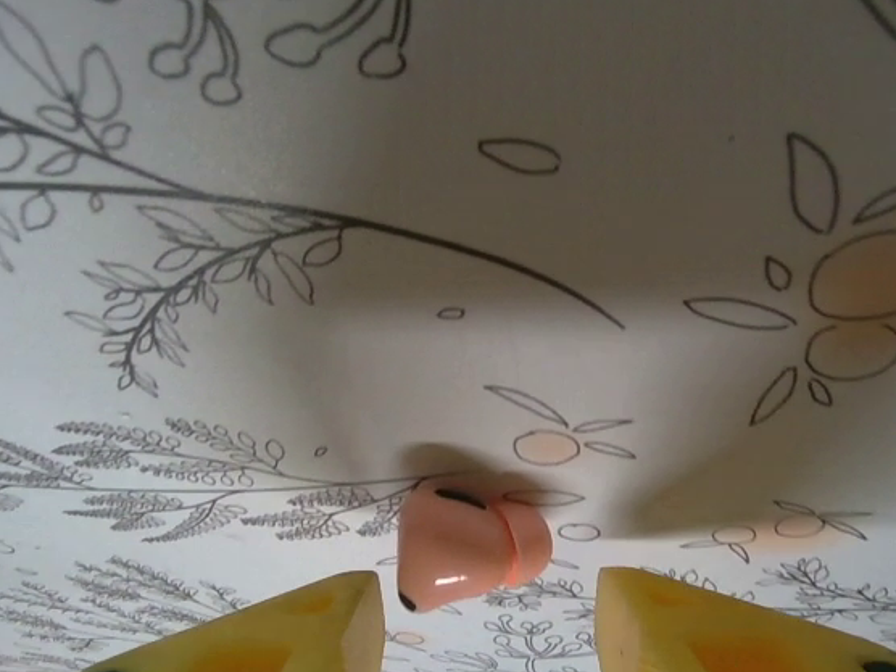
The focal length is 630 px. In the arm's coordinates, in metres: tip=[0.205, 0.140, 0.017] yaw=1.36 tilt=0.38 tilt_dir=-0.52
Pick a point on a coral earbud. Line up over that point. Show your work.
Coral earbud: pixel (468, 543)
Spot straight below the gripper: (496, 532)
Offset right in the picture ≈ -0.003 m
Offset up in the picture ≈ 0.016 m
Picture right, in the arm's axes = (cos(yaw), sin(yaw)) = (cos(1.36), sin(1.36)) = (0.209, 0.978)
Picture up, in the arm's axes = (-sin(yaw), cos(yaw)) = (-0.978, 0.209)
Move = offset right * picture right + offset up * picture up = -0.003 * (0.209, 0.978) + 0.016 * (-0.978, 0.209) = (-0.016, 0.000) m
Goal = tip + move = (0.205, 0.140) + (-0.016, 0.000) = (0.189, 0.140) m
Distance to move = sqrt((-0.016)^2 + 0.000^2) = 0.016 m
Lined up before the move (within 0.02 m)? 0.016 < 0.02, so yes
